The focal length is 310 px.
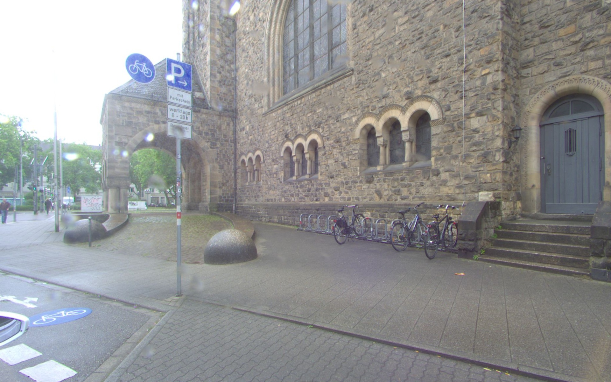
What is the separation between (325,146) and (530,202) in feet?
23.8

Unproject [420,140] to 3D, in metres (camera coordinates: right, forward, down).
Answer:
(3.53, 9.63, -1.66)

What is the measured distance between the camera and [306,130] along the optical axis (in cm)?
1393

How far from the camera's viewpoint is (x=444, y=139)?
8.56 metres

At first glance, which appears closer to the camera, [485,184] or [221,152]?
[485,184]

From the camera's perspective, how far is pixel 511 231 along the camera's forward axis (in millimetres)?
7040

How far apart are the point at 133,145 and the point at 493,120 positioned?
17.0 metres

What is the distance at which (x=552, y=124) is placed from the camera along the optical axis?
764 centimetres

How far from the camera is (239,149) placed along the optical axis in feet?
66.0

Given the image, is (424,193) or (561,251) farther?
(424,193)

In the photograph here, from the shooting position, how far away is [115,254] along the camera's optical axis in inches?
335

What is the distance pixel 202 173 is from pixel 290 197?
8.54 meters

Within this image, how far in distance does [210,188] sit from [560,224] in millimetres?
17172

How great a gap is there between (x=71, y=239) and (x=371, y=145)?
1094cm

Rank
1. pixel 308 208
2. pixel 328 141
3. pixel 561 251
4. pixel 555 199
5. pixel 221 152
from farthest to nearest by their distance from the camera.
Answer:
1. pixel 221 152
2. pixel 308 208
3. pixel 328 141
4. pixel 555 199
5. pixel 561 251

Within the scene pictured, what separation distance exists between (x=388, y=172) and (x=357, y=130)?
2112 millimetres

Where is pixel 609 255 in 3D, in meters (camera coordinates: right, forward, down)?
(4.78, 4.92, 0.88)

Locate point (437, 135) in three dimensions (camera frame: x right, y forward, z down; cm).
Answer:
(367, 872, -165)

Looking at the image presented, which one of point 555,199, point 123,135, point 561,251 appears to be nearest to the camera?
point 561,251

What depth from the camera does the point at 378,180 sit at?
1043cm

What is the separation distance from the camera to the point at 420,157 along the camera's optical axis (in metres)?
9.62

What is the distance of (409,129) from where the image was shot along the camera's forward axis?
9.53 m

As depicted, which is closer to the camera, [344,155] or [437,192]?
[437,192]
